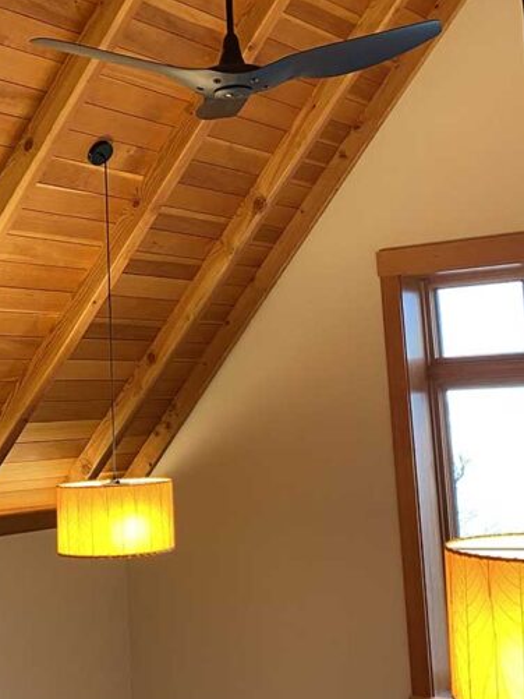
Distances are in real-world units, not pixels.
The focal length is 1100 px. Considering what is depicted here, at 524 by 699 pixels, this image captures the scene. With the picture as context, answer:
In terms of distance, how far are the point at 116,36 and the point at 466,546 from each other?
2177 millimetres

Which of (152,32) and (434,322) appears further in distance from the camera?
(434,322)

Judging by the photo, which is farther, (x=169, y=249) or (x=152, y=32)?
(x=169, y=249)

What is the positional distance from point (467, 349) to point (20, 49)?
8.39 feet

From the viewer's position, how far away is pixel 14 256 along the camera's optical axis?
413cm

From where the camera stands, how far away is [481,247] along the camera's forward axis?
4.83 metres

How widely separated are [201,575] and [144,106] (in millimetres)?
2583

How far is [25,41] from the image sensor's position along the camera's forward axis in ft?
11.1

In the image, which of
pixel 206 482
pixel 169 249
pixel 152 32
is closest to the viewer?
pixel 152 32

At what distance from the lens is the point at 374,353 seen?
5148 millimetres

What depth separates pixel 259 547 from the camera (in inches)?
215

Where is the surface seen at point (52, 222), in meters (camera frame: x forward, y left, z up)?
(4.14, 0.80, 0.48)

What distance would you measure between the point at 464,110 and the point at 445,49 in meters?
0.30

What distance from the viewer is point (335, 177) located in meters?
5.15

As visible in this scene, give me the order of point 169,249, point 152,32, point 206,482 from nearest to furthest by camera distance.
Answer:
point 152,32 → point 169,249 → point 206,482

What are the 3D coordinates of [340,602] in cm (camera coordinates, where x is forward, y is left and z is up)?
(524, -35, -114)

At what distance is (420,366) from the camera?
16.9ft

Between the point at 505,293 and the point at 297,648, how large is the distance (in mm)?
1901

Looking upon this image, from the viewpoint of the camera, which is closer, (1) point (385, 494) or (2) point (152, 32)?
(2) point (152, 32)

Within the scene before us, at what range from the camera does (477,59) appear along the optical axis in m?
4.86

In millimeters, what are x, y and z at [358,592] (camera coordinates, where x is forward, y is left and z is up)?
(5189, -430, -1082)

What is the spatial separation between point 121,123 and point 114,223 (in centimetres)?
51

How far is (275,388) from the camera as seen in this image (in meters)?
5.43
